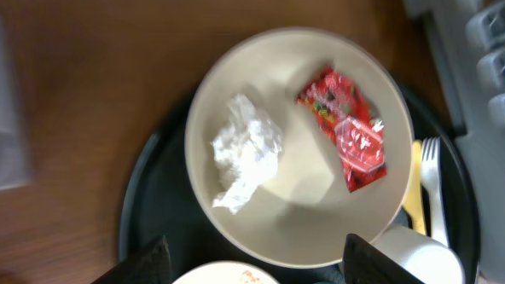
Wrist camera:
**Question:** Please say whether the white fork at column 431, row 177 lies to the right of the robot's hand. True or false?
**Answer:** true

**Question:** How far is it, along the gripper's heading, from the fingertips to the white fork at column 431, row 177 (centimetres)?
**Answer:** about 19.1 cm

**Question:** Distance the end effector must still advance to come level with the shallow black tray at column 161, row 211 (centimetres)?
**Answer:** about 13.6 cm

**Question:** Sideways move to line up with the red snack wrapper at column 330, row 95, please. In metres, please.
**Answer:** right by 0.072 m

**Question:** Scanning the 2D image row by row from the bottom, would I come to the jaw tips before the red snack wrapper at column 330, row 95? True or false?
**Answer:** true

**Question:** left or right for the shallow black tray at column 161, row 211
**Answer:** left

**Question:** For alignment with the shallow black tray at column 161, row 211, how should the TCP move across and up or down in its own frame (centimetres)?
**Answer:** left by 8.9 cm, down by 9.1 cm

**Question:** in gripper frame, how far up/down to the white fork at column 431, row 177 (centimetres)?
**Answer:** down by 8.8 cm

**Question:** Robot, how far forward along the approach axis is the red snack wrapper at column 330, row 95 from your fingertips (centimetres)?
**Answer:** about 20.0 cm

